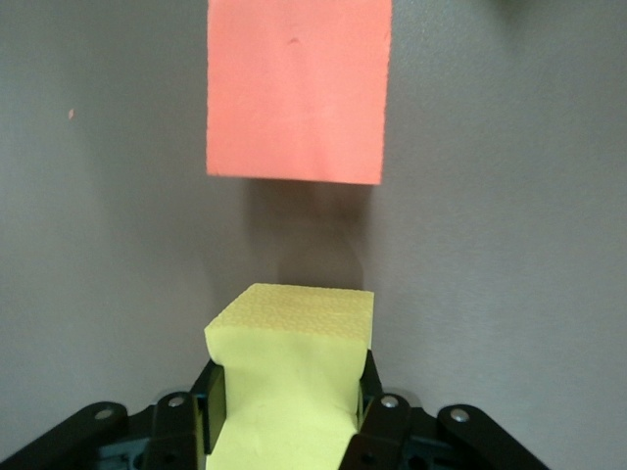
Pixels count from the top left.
Q: which is nearer, pixel 221,152 or pixel 409,384
A: pixel 221,152
Q: How far from the camera would you say pixel 233,235 is (centimeters)? Just the number.
A: 20
Q: camera to the yellow block at pixel 291,364 distance pls
I need it in centimeters. Just the number.
A: 13
